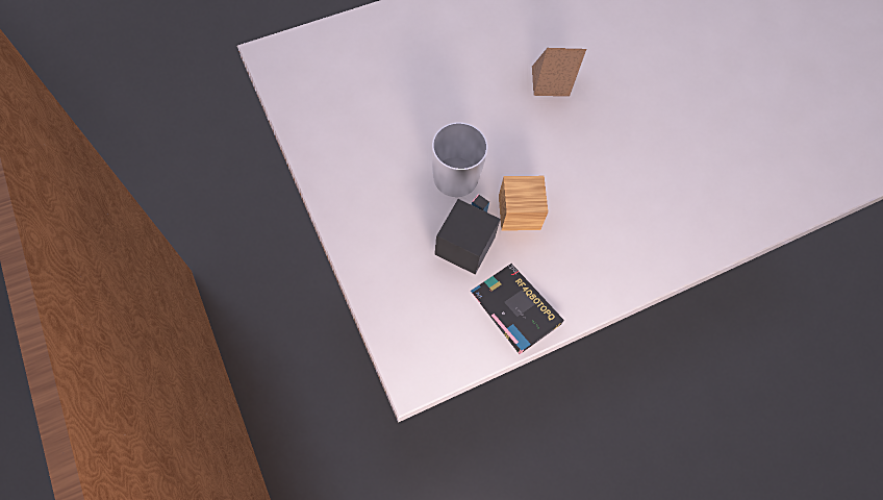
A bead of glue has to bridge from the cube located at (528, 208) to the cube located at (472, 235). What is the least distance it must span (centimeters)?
1.4
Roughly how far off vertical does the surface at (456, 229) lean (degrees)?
90
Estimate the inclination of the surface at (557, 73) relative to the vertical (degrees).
0
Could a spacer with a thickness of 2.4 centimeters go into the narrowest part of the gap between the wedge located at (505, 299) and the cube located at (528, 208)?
yep
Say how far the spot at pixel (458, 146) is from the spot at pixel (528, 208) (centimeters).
13.5
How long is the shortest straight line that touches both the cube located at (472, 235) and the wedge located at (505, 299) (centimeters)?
1.3
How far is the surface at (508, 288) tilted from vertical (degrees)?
80
